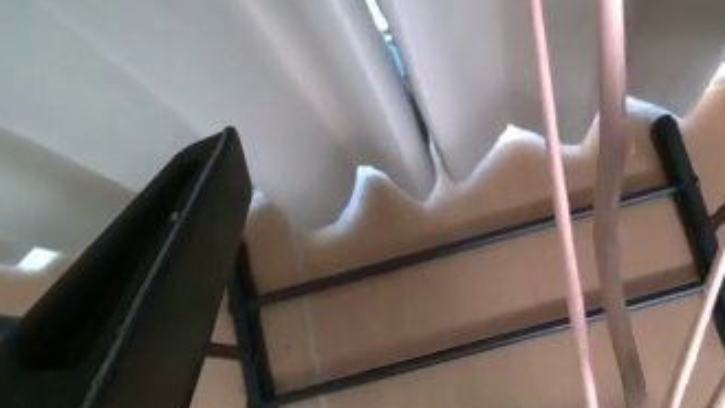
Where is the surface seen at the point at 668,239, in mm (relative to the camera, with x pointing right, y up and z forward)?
(484, -56, 1082)

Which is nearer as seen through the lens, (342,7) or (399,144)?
(342,7)

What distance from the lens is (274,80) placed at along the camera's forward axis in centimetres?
81.1

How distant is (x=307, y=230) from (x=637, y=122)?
1.898 ft

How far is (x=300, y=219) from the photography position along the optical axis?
117.1 centimetres

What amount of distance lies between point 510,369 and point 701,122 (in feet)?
1.687

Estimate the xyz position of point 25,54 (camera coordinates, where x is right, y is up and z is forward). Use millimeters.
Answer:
(-283, 128, 648)

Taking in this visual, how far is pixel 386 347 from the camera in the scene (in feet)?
3.775

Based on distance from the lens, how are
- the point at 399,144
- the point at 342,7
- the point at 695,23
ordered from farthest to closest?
the point at 399,144 → the point at 695,23 → the point at 342,7

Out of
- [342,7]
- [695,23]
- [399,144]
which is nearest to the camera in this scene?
[342,7]

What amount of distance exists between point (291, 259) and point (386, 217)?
0.564ft

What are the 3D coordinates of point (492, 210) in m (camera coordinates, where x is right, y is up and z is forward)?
(0.215, -0.010, 1.165)

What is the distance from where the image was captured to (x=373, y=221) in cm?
121.0

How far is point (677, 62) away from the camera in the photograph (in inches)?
37.23

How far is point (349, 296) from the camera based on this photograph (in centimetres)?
118.8

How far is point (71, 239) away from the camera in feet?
3.905

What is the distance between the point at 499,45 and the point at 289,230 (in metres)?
0.544

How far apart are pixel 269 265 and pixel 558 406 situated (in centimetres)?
51.9

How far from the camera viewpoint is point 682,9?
808 mm

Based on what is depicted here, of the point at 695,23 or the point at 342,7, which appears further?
the point at 695,23

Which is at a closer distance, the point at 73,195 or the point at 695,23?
the point at 695,23

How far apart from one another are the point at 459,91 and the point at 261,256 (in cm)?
50.3

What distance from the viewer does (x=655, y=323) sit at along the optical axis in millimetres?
1054
